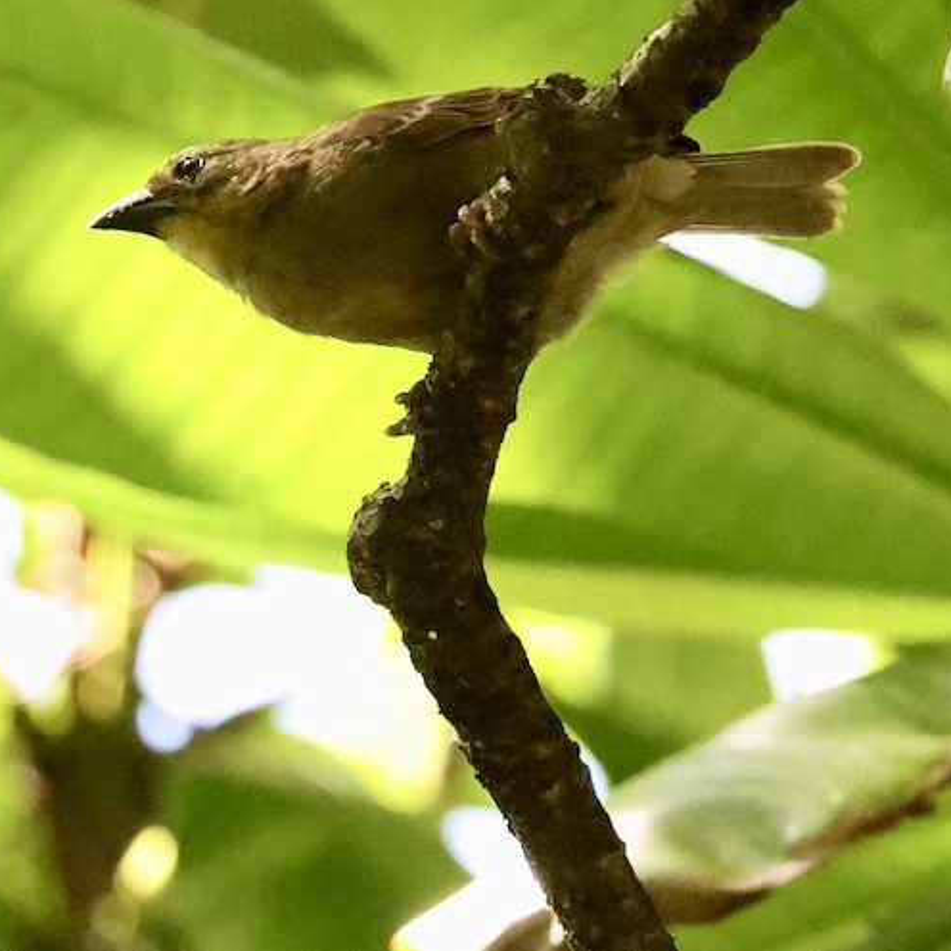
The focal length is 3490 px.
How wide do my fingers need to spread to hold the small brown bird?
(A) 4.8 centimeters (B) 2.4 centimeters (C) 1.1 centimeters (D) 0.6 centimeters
A
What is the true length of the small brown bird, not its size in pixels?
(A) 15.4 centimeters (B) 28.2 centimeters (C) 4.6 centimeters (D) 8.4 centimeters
A
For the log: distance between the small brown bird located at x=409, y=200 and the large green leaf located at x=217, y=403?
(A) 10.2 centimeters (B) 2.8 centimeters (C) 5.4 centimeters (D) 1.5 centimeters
A
